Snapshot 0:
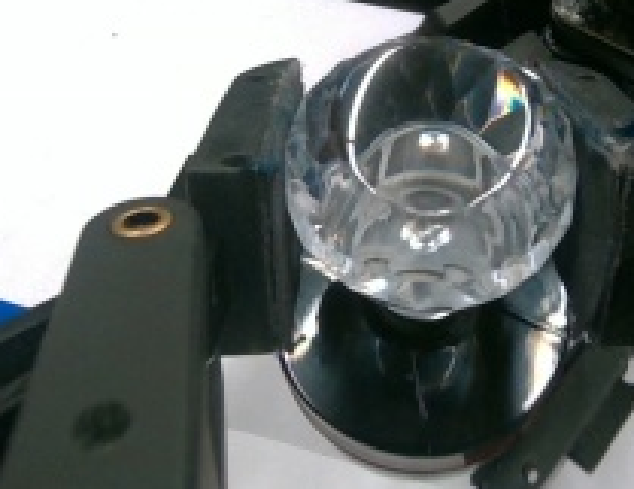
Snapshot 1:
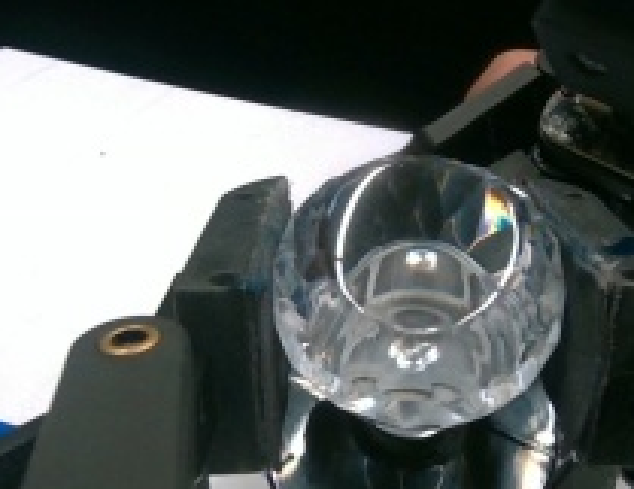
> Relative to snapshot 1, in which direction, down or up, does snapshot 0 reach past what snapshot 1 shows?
down
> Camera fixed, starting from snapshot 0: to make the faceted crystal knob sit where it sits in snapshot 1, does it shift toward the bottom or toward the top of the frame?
toward the bottom
